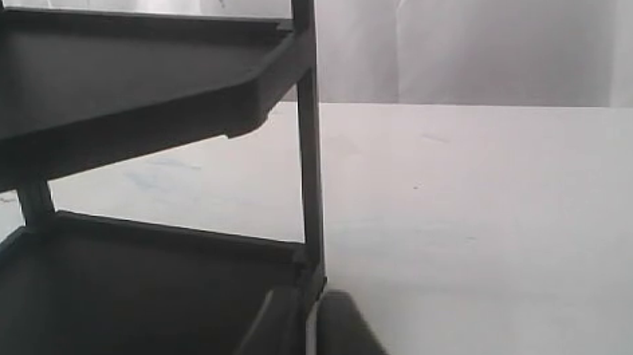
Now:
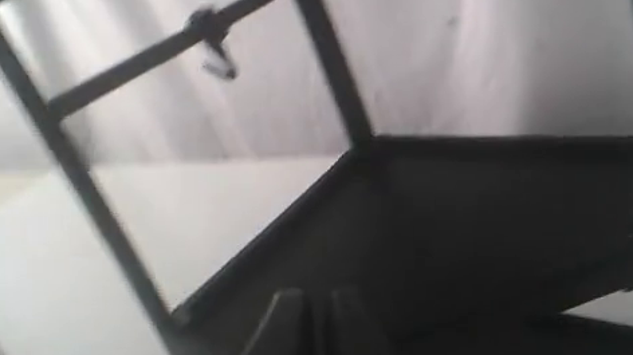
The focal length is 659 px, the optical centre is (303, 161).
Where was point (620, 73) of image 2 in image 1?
hidden
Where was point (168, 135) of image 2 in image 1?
out of view
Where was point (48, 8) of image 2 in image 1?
out of view
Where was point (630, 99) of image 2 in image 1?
hidden
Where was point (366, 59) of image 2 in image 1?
out of view
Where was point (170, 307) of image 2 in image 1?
out of view
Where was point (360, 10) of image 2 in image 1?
out of view
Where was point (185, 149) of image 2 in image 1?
out of view
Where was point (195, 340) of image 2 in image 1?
out of view
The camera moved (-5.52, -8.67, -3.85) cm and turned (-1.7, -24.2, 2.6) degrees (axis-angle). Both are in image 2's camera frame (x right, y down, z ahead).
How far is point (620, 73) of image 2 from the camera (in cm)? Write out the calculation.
Same point in image 1: hidden, so can't triangulate
Depth by eye ≈ 75.1 cm
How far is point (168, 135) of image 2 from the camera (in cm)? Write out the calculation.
Same point in image 1: out of view, so can't triangulate
Depth by eye ≈ 117.5 cm
